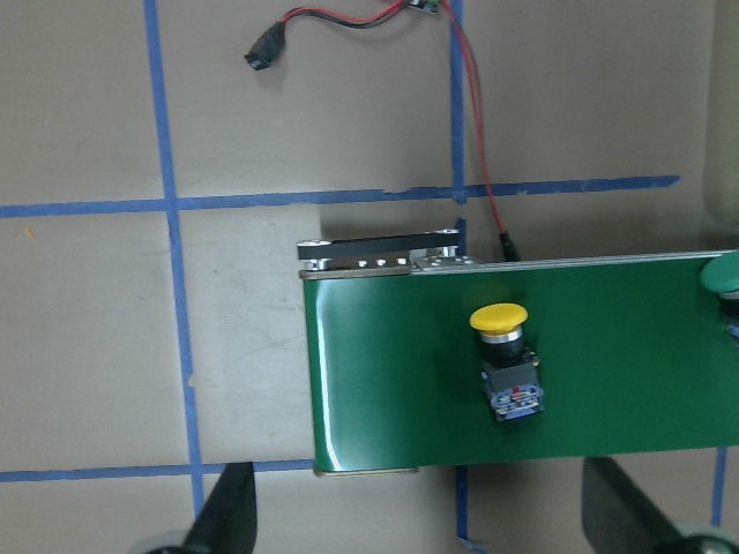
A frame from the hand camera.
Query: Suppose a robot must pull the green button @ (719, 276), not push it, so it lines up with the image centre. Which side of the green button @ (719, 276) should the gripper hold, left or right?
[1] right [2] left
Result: [2]
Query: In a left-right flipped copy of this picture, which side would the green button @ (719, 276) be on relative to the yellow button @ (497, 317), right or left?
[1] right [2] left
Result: [2]
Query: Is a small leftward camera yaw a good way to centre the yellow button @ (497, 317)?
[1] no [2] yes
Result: [1]
